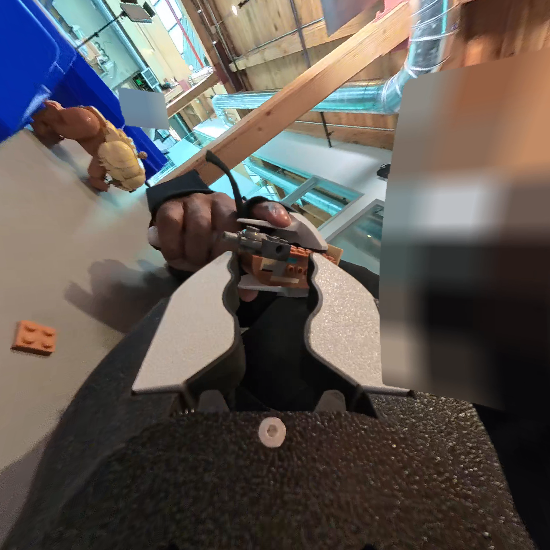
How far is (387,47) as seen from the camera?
1.657 metres

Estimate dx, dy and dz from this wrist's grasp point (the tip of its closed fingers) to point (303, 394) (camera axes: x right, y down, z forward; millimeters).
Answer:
(33, 149, 125)

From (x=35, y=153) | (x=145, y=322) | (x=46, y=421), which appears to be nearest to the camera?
(x=145, y=322)

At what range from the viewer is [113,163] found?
1.027 feet

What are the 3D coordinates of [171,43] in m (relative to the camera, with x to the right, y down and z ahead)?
(-2.124, -4.763, 4.745)

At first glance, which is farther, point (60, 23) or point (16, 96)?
point (60, 23)

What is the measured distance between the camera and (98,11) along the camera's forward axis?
13.576 feet

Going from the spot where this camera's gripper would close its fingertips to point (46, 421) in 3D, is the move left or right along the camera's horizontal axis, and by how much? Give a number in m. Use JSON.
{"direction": "left", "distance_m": 0.099}

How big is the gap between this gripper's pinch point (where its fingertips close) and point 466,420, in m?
0.109

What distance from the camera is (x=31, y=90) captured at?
126 millimetres

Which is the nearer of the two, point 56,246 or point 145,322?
point 145,322

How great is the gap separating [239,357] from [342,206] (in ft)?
11.390

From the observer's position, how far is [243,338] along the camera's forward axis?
1.215 feet

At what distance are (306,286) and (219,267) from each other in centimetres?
6.7

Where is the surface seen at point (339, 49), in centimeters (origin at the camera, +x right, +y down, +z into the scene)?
(45.3, -158.0, 161.7)

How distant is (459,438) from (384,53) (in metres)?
2.449

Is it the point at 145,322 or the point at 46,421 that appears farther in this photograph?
the point at 46,421

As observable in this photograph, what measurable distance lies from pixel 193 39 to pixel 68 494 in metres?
6.951

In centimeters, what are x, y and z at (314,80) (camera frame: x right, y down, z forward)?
(26.7, -131.7, 156.3)

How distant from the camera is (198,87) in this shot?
479.7cm

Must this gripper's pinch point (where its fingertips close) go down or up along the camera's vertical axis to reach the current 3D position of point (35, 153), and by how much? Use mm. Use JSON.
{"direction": "up", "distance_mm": 122}

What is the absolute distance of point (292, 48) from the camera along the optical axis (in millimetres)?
3185

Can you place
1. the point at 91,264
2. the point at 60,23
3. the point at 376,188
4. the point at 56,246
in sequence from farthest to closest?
the point at 60,23
the point at 376,188
the point at 91,264
the point at 56,246

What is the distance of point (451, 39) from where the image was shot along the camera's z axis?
1.437 meters

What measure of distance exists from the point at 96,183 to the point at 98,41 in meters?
6.620

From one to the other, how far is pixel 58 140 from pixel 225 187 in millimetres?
4656

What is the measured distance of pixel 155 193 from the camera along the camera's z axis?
2.164 feet
